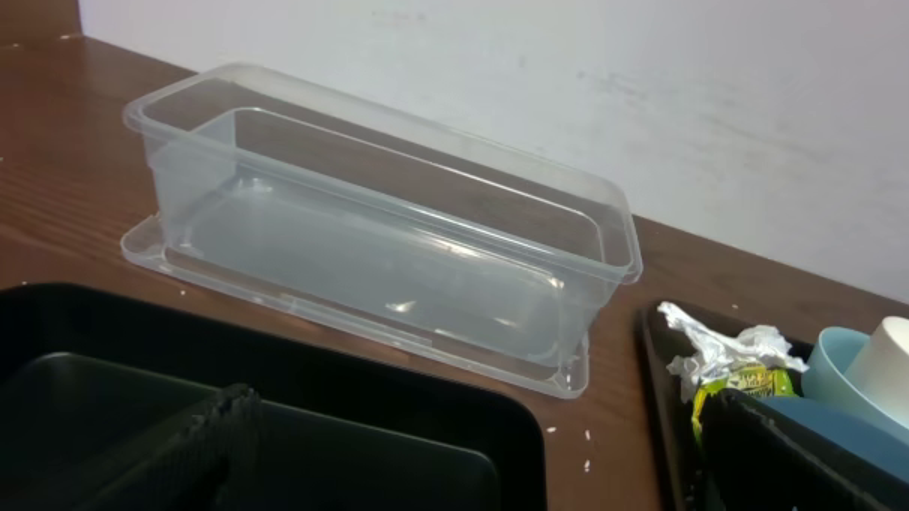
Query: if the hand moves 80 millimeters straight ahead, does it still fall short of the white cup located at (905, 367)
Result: Yes
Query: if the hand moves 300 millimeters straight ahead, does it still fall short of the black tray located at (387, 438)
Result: No
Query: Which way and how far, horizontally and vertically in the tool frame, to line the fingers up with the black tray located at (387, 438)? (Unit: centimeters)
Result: 5.2 centimeters left and 13.9 centimeters down
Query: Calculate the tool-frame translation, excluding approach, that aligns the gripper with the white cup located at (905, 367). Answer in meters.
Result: 0.290 meters right and 0.151 meters down
